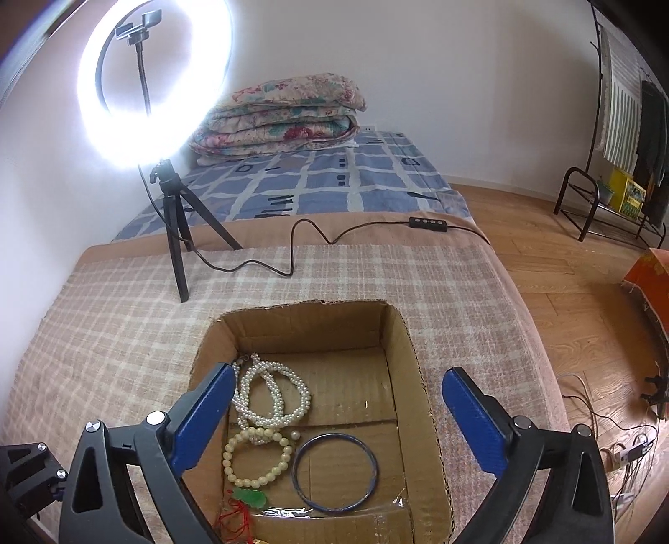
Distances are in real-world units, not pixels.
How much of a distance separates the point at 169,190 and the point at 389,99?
1.32 metres

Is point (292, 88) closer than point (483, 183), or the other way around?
point (292, 88)

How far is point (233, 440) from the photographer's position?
0.603 feet

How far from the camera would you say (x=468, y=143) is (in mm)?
1211

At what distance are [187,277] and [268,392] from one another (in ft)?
0.83

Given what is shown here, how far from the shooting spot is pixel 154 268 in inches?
15.27

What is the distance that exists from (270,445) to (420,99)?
156.3cm

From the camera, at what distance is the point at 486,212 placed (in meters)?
1.15

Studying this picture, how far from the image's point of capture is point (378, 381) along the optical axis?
225mm

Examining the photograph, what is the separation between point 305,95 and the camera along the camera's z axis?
72.6 centimetres

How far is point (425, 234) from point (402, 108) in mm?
1175

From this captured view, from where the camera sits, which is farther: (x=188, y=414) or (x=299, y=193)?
(x=299, y=193)

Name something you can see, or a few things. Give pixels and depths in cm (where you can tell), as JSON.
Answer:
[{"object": "white pearl necklace", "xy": [272, 393]}, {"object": "open cardboard box", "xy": [422, 376]}, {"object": "green pendant", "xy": [250, 498], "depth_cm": 15.2}, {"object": "metal rack", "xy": [598, 201]}, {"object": "dark bangle", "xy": [334, 473]}, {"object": "cream bead bracelet", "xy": [257, 458]}]

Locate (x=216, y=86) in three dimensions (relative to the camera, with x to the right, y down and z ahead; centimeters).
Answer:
(-12.4, -21.1, 18.1)

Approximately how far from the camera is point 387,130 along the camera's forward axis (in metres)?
1.23

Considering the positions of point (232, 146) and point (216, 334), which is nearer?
point (216, 334)

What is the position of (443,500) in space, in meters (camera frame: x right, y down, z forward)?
(0.065, 0.127, 0.108)

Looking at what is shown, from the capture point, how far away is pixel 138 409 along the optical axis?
8.10 inches
